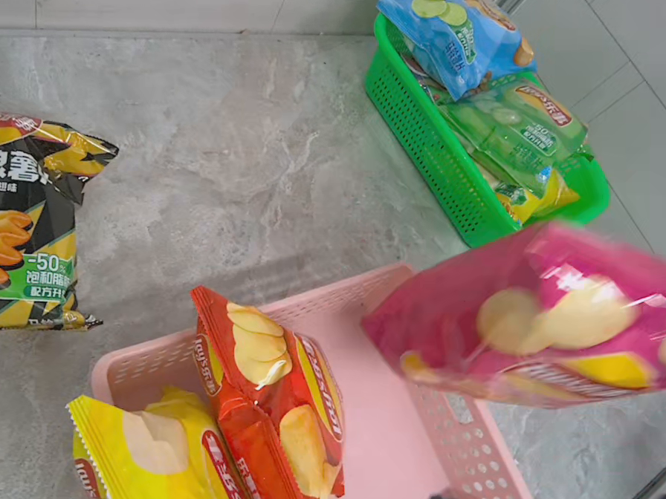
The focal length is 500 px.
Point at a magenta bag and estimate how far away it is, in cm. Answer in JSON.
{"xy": [553, 318], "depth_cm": 30.2}
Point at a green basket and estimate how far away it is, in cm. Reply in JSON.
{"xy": [424, 133], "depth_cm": 67.4}
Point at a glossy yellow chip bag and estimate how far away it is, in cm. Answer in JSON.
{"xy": [152, 458], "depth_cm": 25.4}
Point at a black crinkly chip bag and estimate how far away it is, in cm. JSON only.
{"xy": [3, 170], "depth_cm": 38.8}
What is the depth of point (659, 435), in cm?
68.5
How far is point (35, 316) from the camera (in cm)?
37.4
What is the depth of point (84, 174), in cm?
45.7
